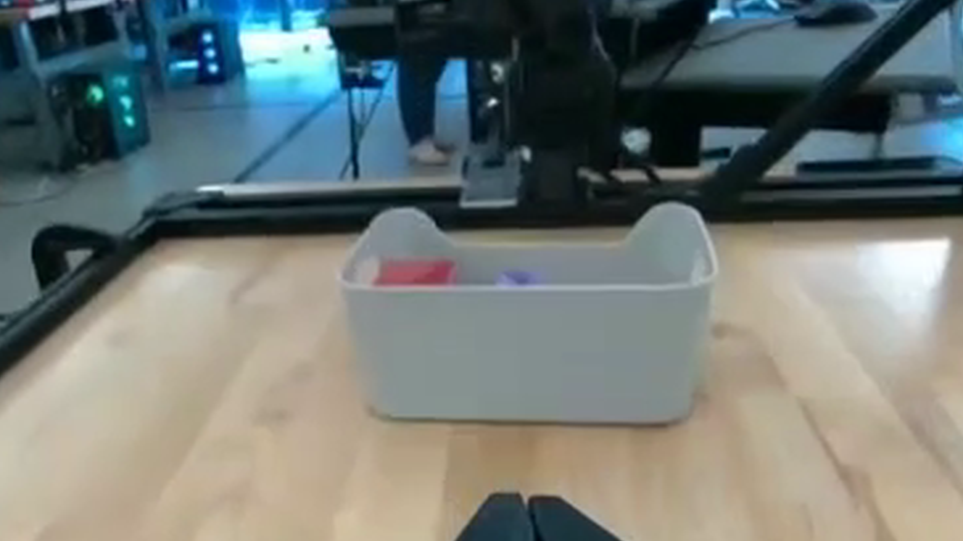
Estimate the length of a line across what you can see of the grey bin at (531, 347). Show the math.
Real size ~ 18.4 cm
Opposite edges: (346, 314), (711, 314)
Size in pixels = 711 - 346 = 365 px
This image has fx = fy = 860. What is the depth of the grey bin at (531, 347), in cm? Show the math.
Distance from the camera = focal length * real size / size in pixels = 860 * 18.4 / 365 = 43.4 cm
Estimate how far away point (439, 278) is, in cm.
54.5
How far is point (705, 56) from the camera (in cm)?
110.9
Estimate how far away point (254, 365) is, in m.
0.564
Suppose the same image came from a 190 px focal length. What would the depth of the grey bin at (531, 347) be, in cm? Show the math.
Distance from the camera = focal length * real size / size in pixels = 190 * 18.4 / 365 = 9.6 cm
